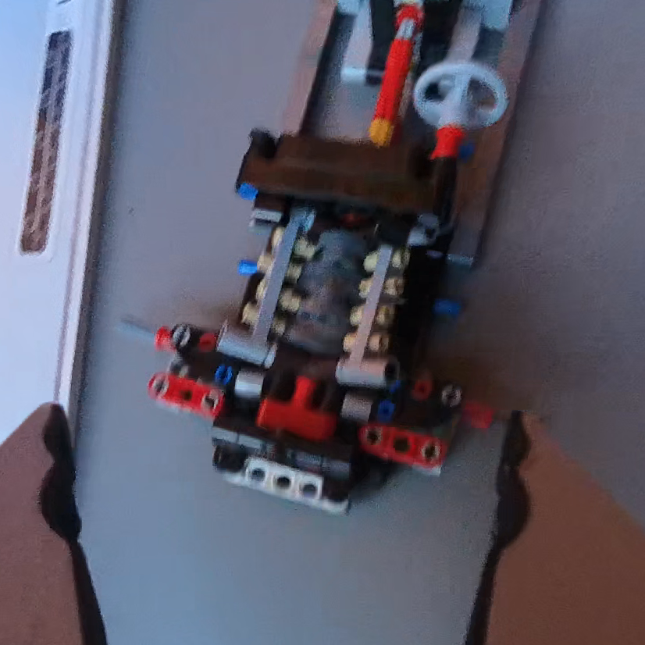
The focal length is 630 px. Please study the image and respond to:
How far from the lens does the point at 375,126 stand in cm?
20.9

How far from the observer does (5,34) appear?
26.5 cm

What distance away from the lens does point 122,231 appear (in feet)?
0.770

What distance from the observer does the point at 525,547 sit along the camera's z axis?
8.8cm

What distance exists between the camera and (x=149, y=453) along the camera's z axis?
0.670 feet

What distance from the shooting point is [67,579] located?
0.078 m

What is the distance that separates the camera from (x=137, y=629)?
0.603 ft

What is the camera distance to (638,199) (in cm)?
21.1
